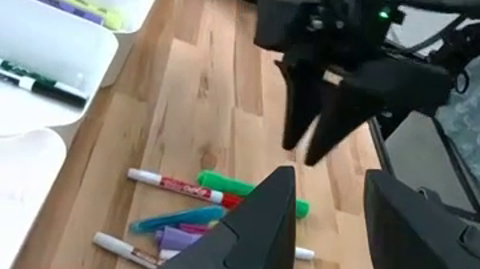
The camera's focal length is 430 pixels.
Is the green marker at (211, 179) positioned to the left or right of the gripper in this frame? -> Looks like left.
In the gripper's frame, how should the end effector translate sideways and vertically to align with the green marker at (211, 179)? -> The gripper should go 97 mm left and 148 mm down.
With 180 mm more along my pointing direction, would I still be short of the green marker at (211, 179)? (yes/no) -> Yes
